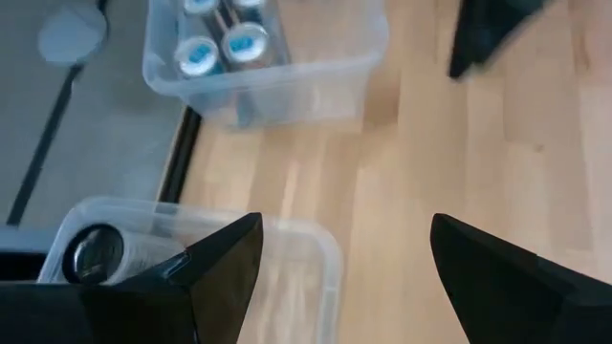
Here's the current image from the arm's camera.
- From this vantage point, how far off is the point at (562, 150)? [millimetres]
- 405 mm
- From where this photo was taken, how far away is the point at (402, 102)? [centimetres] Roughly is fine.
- 45 cm
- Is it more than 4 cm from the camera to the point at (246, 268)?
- yes
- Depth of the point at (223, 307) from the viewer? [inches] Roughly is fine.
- 3 in
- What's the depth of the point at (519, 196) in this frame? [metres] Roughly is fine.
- 0.39 m
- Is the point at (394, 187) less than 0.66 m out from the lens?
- yes
